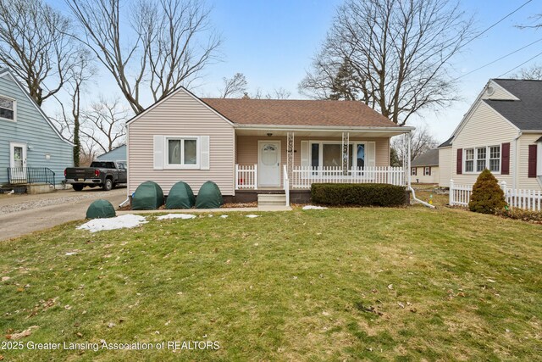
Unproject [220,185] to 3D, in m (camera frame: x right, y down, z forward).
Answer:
(-1.97, 0.17, 10.22)

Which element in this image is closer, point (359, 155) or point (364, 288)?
point (364, 288)

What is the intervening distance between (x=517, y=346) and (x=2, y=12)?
32271 millimetres

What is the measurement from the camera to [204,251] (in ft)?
15.1

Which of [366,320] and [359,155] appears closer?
[366,320]

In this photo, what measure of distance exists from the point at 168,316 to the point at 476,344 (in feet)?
9.35

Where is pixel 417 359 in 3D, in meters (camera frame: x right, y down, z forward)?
(1.17, 1.43, 2.09)

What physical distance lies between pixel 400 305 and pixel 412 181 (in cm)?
3906

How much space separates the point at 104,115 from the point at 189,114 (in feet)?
120

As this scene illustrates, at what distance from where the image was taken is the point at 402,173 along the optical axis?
33.3 ft

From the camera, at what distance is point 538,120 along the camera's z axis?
40.2ft

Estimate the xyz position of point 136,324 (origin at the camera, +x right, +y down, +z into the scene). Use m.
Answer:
(-1.32, 1.41, 2.58)

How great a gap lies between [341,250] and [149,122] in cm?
869

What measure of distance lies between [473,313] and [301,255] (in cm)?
227

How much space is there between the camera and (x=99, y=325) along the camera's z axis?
2596mm

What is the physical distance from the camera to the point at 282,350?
2193 mm

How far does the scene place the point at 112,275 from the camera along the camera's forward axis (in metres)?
3.73

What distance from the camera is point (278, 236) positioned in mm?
5453

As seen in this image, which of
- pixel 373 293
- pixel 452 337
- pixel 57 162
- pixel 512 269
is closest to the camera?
pixel 452 337

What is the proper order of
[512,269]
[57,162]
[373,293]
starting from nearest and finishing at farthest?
[373,293] < [512,269] < [57,162]

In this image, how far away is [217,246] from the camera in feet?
16.0

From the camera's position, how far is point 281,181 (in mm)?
12016

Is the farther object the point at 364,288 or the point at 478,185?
the point at 478,185
